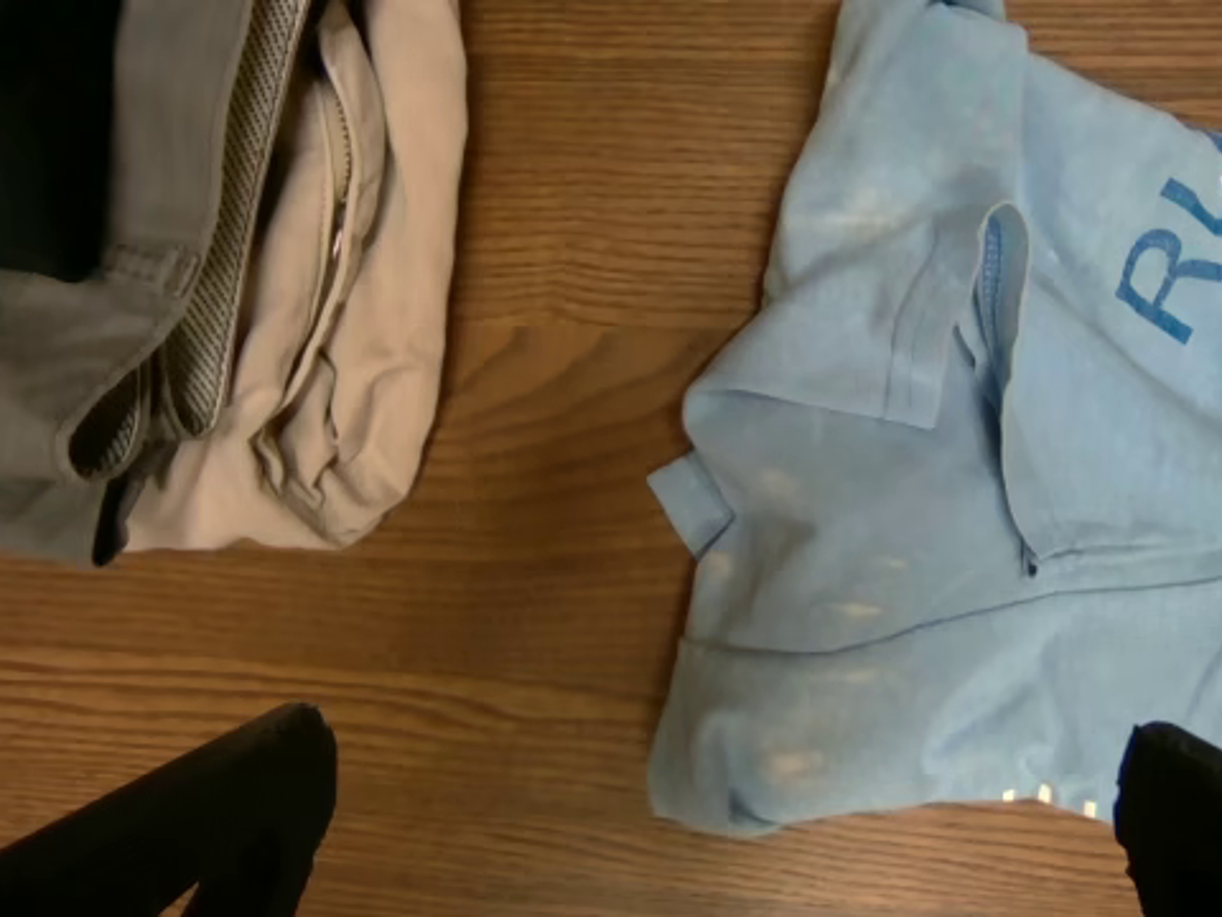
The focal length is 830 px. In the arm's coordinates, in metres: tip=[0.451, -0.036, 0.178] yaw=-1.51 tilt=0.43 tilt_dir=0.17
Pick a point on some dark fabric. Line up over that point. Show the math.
Dark fabric: at (11, 54)
Going straight down, the gripper lands at: (754, 546)
Gap right in the picture ≈ -0.151 m
Gap up in the picture ≈ 0.113 m
Picture right, in the arm's axes = (cos(yaw), sin(yaw)) = (cos(-1.51), sin(-1.51)) = (0.061, -0.998)
Picture up, in the arm's axes = (-sin(yaw), cos(yaw)) = (0.998, 0.061)
Move = gap right · picture right + gap up · picture up = -0.151 · (0.061, -0.998) + 0.113 · (0.998, 0.061) = (0.104, 0.158) m
Goal = tip + move = (0.451, -0.036) + (0.104, 0.158) = (0.555, 0.122) m
Length of the move = √(0.104² + 0.158²) = 0.189 m
Lined up to begin with (within 0.02 m)? 0.189 ≥ 0.02, so no
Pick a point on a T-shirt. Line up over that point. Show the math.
T-shirt: at (1098, 487)
Going straight down, the gripper lands at: (754, 546)
Gap right in the picture ≈ 0.106 m
Gap up in the picture ≈ 0.023 m
Picture right, in the arm's axes = (cos(yaw), sin(yaw)) = (cos(-1.51), sin(-1.51)) = (0.061, -0.998)
Picture up, in the arm's axes = (-sin(yaw), cos(yaw)) = (0.998, 0.061)
Move = gap right · picture right + gap up · picture up = 0.106 · (0.061, -0.998) + 0.023 · (0.998, 0.061) = (0.029, -0.104) m
Goal = tip + move = (0.451, -0.036) + (0.029, -0.104) = (0.480, -0.140) m
Length of the move = √(0.029² + (-0.104)²) = 0.108 m
Lined up to begin with (within 0.02 m)? 0.108 ≥ 0.02, so no
